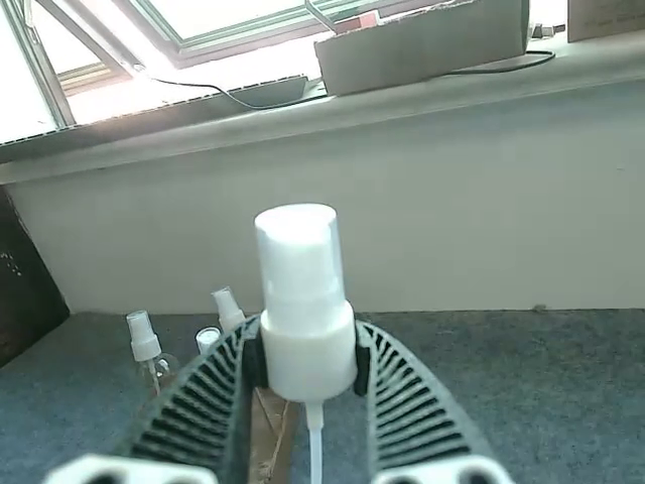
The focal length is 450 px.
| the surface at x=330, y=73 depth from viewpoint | 424 millimetres |
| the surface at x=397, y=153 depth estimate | 464 millimetres |
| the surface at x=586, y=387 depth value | 395 millimetres |
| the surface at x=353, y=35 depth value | 396 millimetres |
